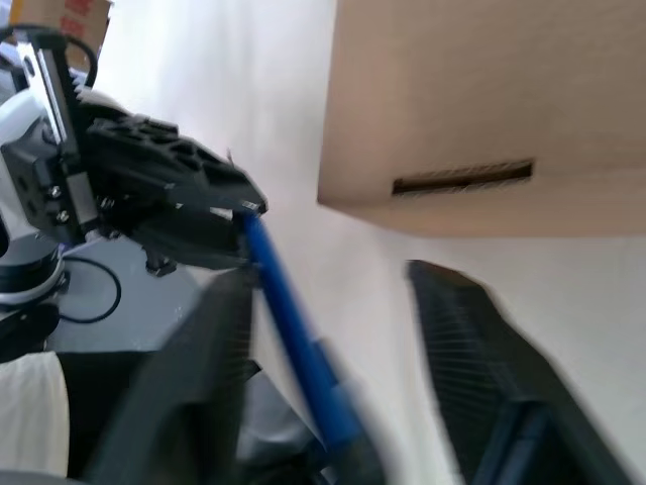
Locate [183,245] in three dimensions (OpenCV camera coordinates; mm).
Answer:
(-47, 1, 140)

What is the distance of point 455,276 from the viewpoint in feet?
0.279

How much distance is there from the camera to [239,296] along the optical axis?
7.9cm

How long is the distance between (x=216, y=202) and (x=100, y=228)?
60 mm

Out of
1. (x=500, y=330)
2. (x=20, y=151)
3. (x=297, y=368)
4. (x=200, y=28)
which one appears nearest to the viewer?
(x=500, y=330)

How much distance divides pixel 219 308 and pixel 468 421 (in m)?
0.047

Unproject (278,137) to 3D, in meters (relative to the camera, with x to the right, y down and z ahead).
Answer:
(-0.025, -0.067, 0.256)

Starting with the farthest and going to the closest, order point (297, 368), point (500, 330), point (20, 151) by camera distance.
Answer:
point (20, 151)
point (297, 368)
point (500, 330)

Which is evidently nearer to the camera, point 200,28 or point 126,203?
point 126,203

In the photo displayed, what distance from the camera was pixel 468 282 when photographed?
81 millimetres

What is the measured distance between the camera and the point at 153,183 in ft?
0.420

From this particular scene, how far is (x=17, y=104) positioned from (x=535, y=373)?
0.170 meters

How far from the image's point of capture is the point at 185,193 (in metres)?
0.126

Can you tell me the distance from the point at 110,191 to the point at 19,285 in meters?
0.237

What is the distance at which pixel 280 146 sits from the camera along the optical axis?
25.3cm

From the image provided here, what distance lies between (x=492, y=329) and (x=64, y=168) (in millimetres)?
143

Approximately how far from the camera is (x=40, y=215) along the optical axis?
141 millimetres

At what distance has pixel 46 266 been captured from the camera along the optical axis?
31.9 centimetres

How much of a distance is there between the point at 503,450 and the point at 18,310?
1.352ft

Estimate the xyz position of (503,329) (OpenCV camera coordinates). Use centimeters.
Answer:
(3.2, 1.5, 6.8)

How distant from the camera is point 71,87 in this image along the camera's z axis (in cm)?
13.2

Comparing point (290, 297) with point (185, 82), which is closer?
point (290, 297)
